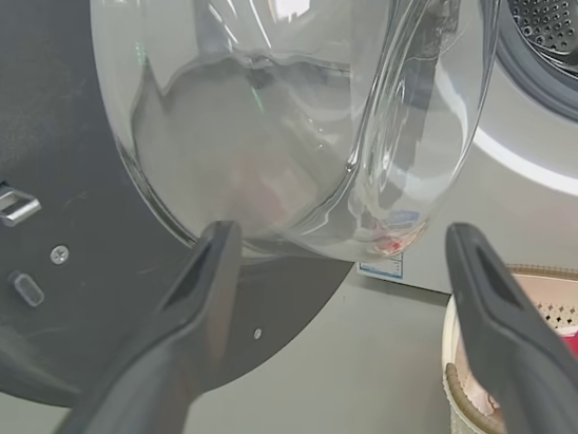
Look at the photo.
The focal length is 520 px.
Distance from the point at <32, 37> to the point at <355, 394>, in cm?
Just about 53.5 centimetres.
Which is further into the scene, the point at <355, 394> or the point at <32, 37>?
The point at <355, 394>, I'd say.
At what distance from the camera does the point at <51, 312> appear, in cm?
I'd estimate 20.0 centimetres.
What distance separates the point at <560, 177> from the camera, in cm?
It's 52.2 centimetres away.
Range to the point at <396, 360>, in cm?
It's about 63.6 centimetres away.
